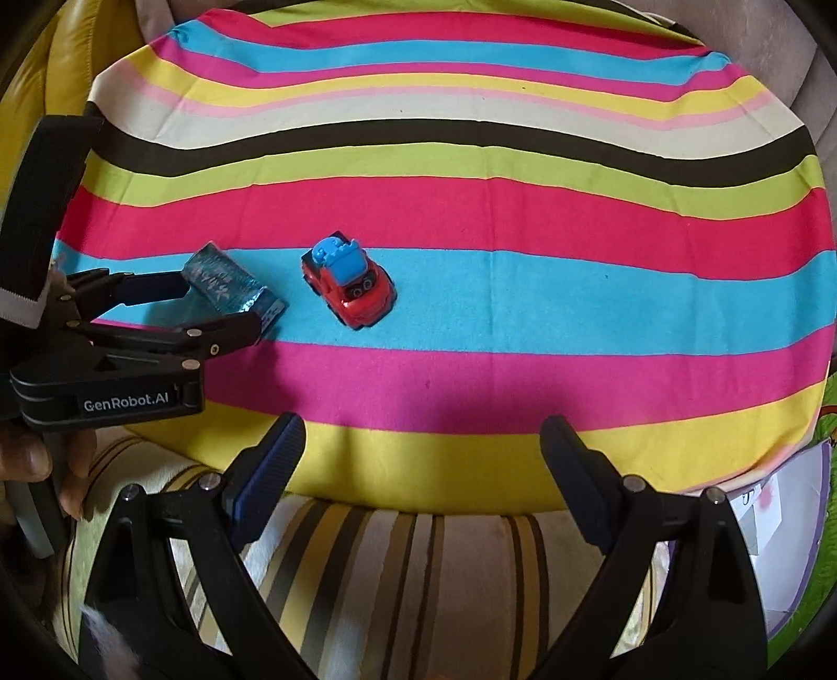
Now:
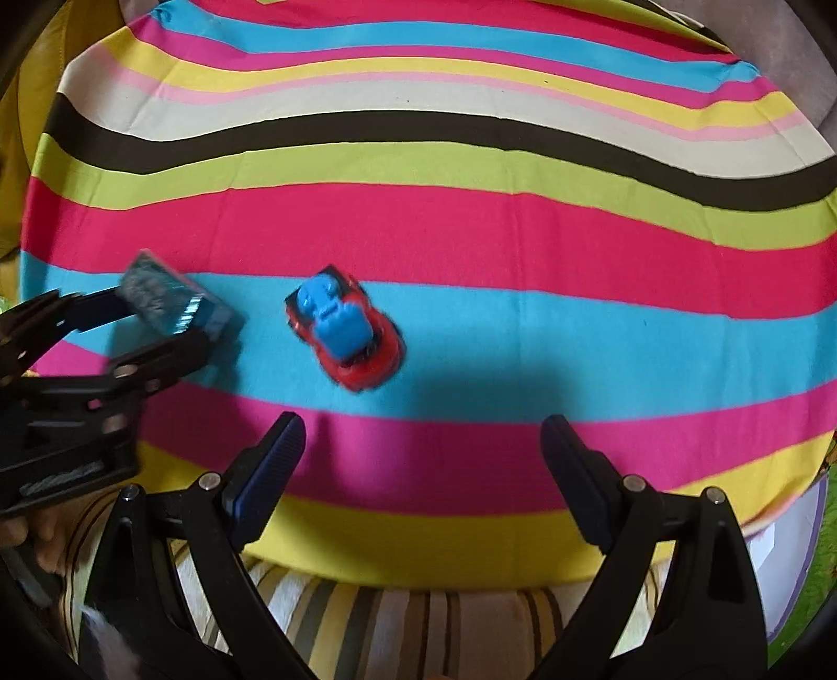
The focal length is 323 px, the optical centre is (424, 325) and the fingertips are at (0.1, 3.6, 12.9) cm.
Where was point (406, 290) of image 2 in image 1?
[399, 253]
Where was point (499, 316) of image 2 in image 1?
[474, 270]
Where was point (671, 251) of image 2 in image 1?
[634, 220]
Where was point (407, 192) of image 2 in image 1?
[400, 182]
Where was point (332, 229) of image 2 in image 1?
[340, 212]
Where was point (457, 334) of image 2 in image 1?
[440, 284]
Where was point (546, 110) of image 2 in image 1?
[523, 112]
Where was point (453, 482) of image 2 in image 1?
[439, 403]
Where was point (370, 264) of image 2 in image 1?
[370, 236]
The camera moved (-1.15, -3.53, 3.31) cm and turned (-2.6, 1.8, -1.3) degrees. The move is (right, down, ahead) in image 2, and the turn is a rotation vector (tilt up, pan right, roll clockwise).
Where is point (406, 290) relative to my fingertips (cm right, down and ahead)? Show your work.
Same point in image 1: (399, 253)
Lens distortion: small
Without the rotation = (399, 253) rotated by (2.6, -1.8, 1.3) degrees = (390, 237)
Shift in y = 237 − 290 = -53 px
Pixels from centre = 237 − 325 = -88 px
Depth = (focal length × move down − pixels from centre × move ahead) ÷ shift = (323 × (-3.53) − (-88) × 3.31) ÷ (-53) = (-1140.19 − (-291.28)) ÷ (-53) = -848.91 ÷ (-53) = 16.0 cm
Right of the camera = (x − centre x) × depth ÷ focal length = (406 − 424) × 16.0 ÷ 323 = -0.9 cm
Down from the camera = (y − centre y) × depth ÷ focal length = (290 − 325) × 16.0 ÷ 323 = -1.7 cm
Offset = (right, down, depth) − fingertips = (-0.9, -1.7, 16.0) − (0.1, 3.6, 12.9) = (-1.0, -5.3, 3.1) cm
Would the fingertips close on that exact spot? no
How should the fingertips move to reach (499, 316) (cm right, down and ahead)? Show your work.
Same point in image 1: (474, 270)
Lens distortion: small
Without the rotation = (474, 270) rotated by (2.6, -1.8, 1.3) degrees = (465, 256)
Shift in y = 256 − 316 = -60 px
Pixels from centre = 256 − 325 = -69 px
Depth = (focal length × move down − pixels from centre × move ahead) ÷ shift = (323 × (-3.53) − (-69) × 3.31) ÷ (-60) = (-1140.19 − (-228.39)) ÷ (-60) = -911.8 ÷ (-60) = 15.2 cm
Right of the camera = (x − centre x) × depth ÷ focal length = (499 − 424) × 15.2 ÷ 323 = 3.5 cm
Down from the camera = (y − centre y) × depth ÷ focal length = (316 − 325) × 15.2 ÷ 323 = -0.4 cm
Offset = (right, down, depth) − fingertips = (3.5, -0.4, 15.2) − (0.1, 3.6, 12.9) = (3.4, -4.0, 2.3) cm
Would the fingertips close on that exact spot? no
